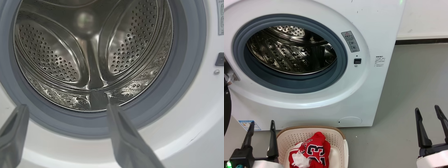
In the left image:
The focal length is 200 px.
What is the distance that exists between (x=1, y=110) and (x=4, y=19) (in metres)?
0.171

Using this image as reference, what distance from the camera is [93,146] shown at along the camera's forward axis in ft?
1.358

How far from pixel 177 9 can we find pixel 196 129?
0.224 metres

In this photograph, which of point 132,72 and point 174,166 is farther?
point 132,72

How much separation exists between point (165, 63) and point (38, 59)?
488mm

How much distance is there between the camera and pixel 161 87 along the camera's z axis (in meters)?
0.403

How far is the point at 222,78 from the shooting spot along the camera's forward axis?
381mm

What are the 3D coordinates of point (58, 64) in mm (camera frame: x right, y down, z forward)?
(-200, -73, 739)

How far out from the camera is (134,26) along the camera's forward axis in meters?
0.731

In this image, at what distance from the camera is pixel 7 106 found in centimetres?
34.7

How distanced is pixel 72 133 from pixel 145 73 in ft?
1.367

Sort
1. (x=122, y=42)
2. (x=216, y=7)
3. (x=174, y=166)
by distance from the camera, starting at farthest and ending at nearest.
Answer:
(x=122, y=42) → (x=174, y=166) → (x=216, y=7)

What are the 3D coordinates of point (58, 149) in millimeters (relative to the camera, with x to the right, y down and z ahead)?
(-113, 140, 406)

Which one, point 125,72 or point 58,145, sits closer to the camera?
point 58,145

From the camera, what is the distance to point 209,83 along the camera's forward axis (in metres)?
0.383

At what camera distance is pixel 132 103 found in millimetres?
454

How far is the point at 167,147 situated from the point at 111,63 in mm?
413

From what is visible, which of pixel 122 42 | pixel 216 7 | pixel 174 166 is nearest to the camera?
pixel 216 7

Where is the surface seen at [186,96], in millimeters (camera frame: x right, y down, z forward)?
(132, 24, 392)

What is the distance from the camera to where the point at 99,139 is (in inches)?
16.10

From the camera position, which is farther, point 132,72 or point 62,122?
point 132,72

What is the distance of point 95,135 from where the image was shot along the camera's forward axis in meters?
0.401

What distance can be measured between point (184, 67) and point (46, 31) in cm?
49.1
